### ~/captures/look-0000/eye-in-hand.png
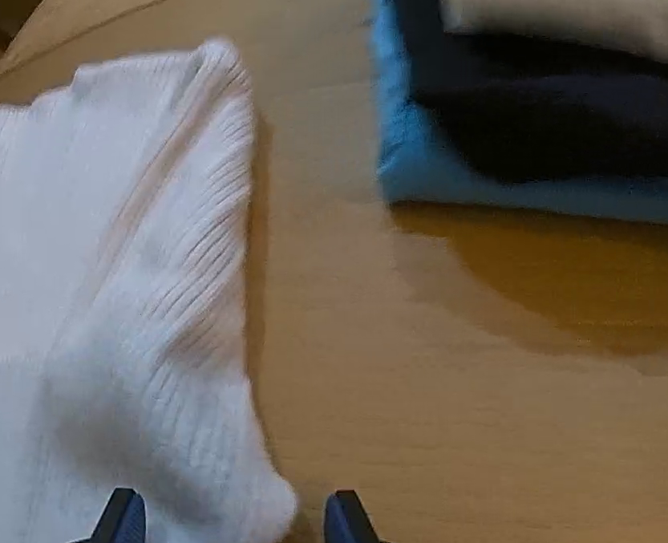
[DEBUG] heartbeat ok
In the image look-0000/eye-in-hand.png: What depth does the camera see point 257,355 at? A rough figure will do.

about 14 centimetres

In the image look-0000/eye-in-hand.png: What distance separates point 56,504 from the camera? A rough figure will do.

about 12 centimetres

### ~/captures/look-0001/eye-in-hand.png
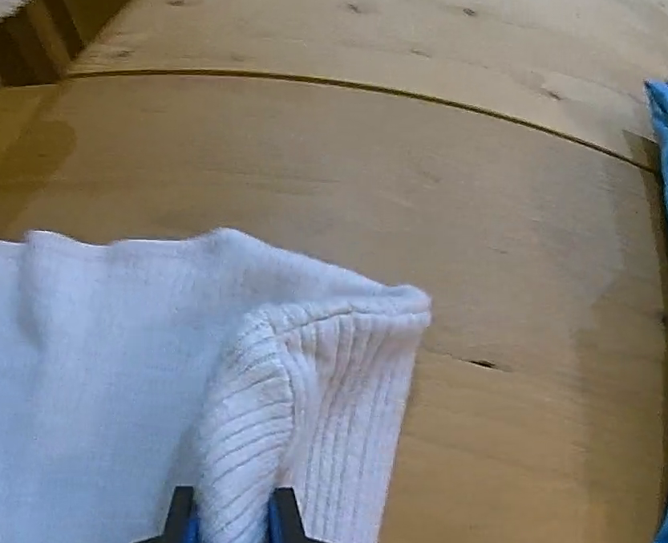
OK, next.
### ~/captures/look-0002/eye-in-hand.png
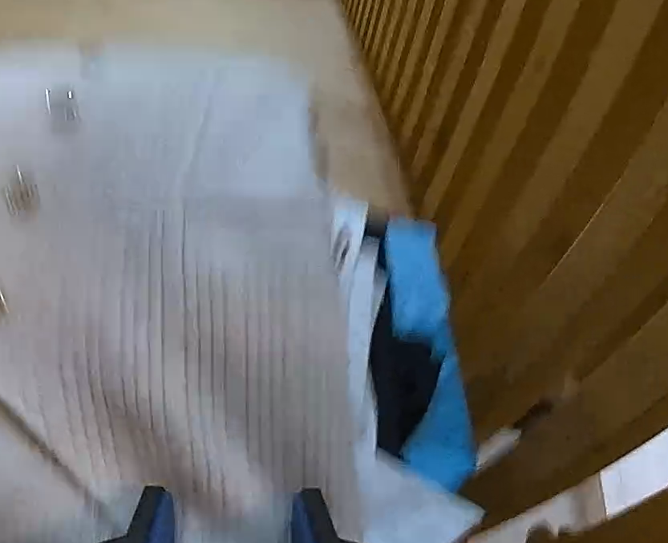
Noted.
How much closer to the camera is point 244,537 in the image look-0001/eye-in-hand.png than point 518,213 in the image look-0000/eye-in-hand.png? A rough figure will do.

6 centimetres

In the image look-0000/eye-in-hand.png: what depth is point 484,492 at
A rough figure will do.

about 11 centimetres

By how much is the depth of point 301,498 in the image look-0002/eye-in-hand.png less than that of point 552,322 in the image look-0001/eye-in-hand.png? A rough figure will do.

6 centimetres

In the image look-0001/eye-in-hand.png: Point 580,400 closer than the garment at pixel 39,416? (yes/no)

no

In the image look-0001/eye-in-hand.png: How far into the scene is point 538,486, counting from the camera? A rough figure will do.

about 14 centimetres

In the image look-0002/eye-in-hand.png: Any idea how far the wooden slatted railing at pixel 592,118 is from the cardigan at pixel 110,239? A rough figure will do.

about 20 centimetres

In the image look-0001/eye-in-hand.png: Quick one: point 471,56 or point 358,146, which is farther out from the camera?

point 471,56

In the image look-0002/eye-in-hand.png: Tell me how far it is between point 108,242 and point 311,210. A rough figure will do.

about 6 centimetres

